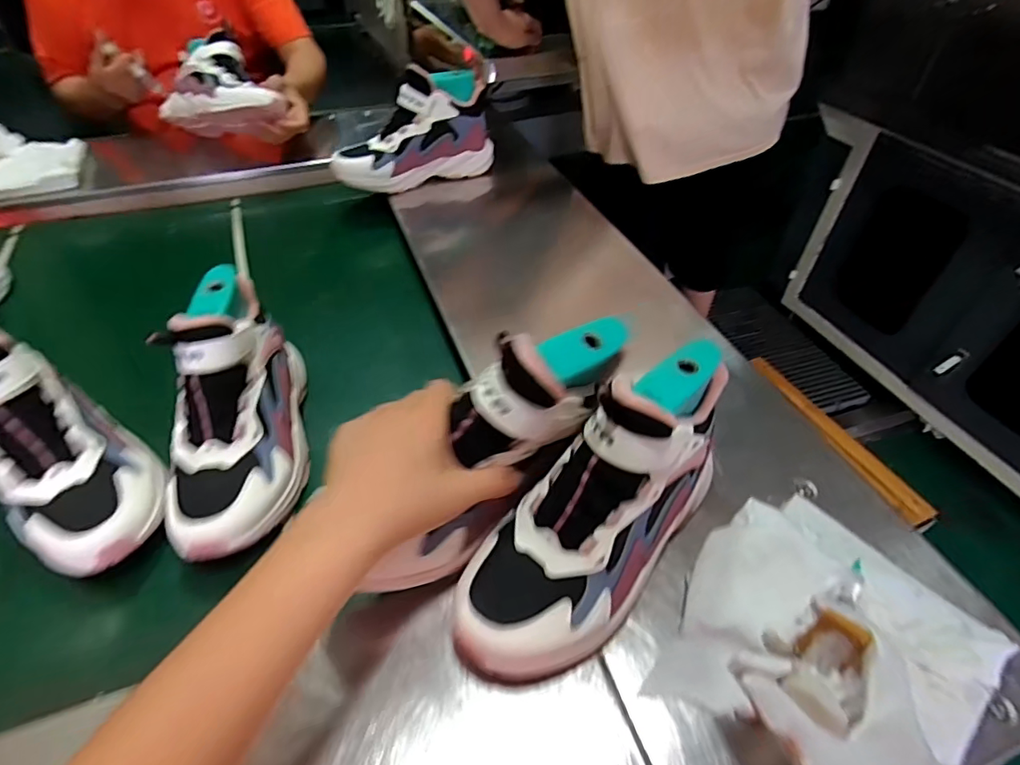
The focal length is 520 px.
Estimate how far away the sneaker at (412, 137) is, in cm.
81.7
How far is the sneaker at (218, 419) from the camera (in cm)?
48.1
